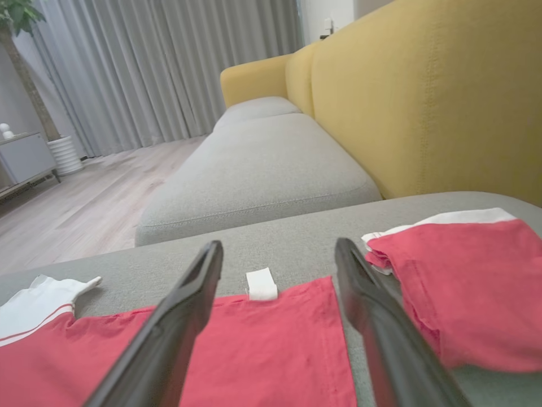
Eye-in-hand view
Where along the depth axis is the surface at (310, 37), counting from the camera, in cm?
275.2 cm

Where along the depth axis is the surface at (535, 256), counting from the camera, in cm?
22.9 cm

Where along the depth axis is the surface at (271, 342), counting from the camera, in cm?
20.9 cm

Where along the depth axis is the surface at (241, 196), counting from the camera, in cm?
59.6 cm

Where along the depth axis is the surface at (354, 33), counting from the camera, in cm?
80.2 cm

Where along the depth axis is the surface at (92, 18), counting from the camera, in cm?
306.8 cm

